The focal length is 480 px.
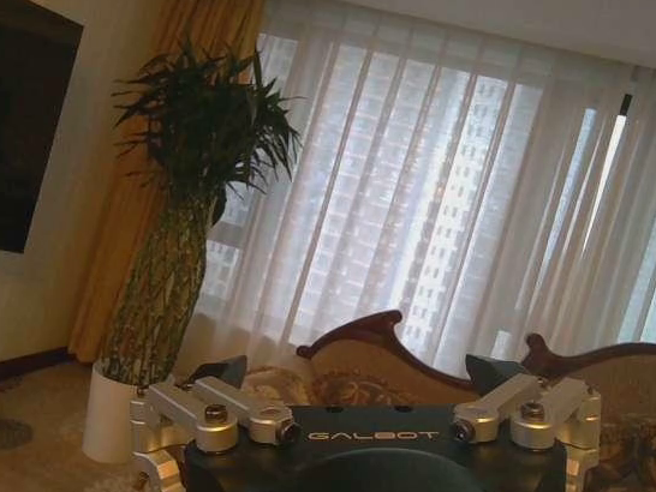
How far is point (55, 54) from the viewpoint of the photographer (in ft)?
5.803

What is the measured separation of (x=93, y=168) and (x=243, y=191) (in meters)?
0.758

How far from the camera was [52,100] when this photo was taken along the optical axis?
1793 millimetres

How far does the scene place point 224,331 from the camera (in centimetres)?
262.0

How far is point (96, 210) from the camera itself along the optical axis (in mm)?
2512

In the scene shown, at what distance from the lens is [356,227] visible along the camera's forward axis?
2.506 meters

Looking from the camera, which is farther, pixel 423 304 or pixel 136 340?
pixel 423 304

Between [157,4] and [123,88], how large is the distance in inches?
19.43

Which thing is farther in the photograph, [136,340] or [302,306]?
[302,306]

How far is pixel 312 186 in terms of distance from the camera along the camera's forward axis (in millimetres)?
2556

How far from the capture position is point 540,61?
2390 millimetres

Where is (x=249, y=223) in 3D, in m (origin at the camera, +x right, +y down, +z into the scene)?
(-0.436, -0.123, 2.619)

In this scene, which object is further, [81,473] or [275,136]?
[275,136]

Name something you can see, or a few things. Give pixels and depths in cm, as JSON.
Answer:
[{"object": "tall braided plant", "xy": [182, 238], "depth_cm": 186.6}]

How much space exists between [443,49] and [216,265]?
167.6 centimetres

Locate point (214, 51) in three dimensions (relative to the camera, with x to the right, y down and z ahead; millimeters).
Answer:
(-592, -1016, 2475)

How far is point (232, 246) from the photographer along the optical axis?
263.5 cm

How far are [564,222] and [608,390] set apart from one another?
0.996 meters
